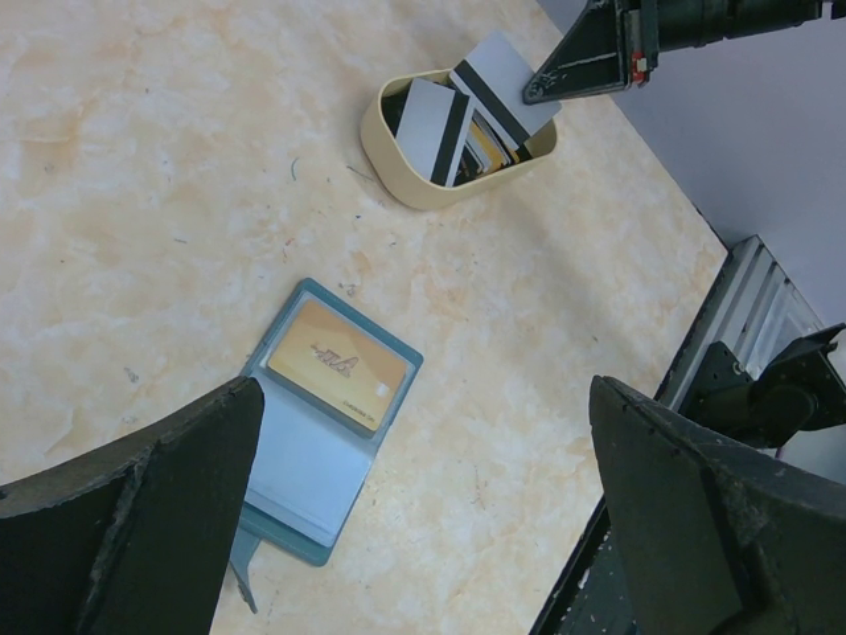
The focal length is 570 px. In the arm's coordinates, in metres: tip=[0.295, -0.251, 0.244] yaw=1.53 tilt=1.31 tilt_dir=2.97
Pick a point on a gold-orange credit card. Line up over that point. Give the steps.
Gold-orange credit card: at (329, 357)
Spot straight below the gripper: (247, 488)
Offset right in the picture ≈ 0.042 m
Offset up in the picture ≈ 0.086 m
Picture right, in the arm's axes = (cos(yaw), sin(yaw)) = (cos(1.53), sin(1.53)) = (0.041, 0.999)
Picture up, in the arm's axes = (-sin(yaw), cos(yaw)) = (-0.999, 0.041)
Move = offset right × picture right + offset up × picture up = 0.042 × (0.041, 0.999) + 0.086 × (-0.999, 0.041) = (-0.084, 0.045) m
Target = tip + move = (0.295, -0.251) + (-0.084, 0.045) = (0.211, -0.206) m
Distance to move = √((-0.084)² + 0.045²) = 0.095 m
Lined up to begin with (within 0.02 m)? 0.095 ≥ 0.02, so no
